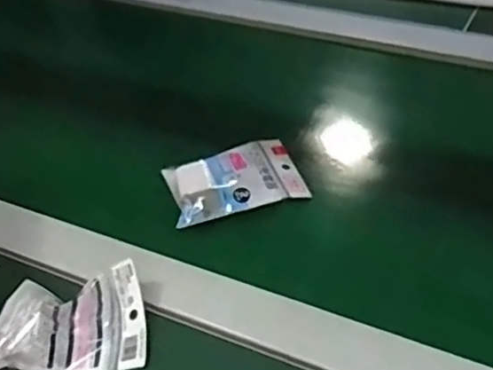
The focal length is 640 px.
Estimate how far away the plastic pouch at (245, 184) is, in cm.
66.0
